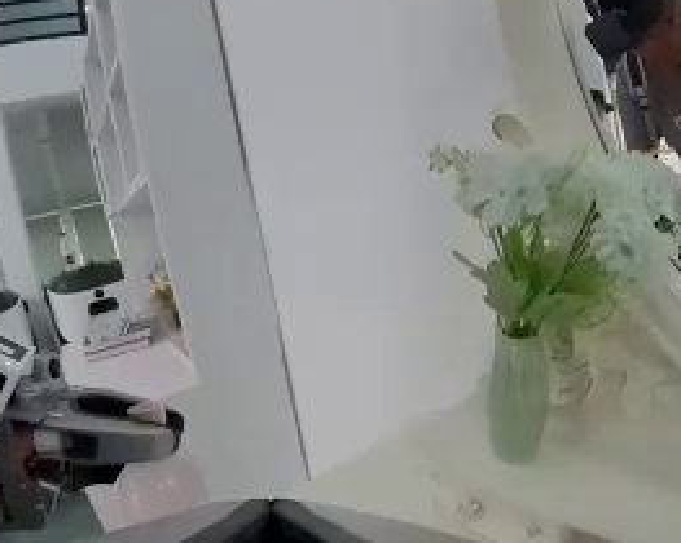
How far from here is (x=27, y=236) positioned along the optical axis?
2.241 m

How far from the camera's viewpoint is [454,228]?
515 mm

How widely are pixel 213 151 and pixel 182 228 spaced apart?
8.26 inches

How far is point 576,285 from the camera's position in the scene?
28.2 centimetres

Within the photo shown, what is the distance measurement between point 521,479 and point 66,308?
7.350 ft

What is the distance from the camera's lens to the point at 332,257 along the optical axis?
0.759 metres

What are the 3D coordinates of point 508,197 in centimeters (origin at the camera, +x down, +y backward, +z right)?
(-4.8, -25.1, 11.0)

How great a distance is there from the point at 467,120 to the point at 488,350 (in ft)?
0.955

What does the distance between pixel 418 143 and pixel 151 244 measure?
1.248m

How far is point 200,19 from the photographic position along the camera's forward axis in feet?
2.857

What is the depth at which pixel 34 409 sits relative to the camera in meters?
0.209

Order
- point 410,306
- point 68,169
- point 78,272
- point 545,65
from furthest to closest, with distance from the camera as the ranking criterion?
point 68,169 → point 78,272 → point 410,306 → point 545,65

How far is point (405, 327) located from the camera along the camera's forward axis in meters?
0.638

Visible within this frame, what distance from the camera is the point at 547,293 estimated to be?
0.289 metres

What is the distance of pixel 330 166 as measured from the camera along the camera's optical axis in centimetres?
69.9

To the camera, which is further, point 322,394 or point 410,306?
point 322,394

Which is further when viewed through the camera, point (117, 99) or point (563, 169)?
point (117, 99)

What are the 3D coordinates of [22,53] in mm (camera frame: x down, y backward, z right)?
(-1714, -2164, -2309)

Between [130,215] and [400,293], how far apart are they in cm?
121.0

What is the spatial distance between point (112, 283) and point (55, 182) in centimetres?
334.6

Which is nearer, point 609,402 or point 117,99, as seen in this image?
point 609,402

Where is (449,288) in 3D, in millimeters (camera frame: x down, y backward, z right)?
(23, -546, 152)

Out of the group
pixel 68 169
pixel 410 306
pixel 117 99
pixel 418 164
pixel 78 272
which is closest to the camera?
pixel 418 164
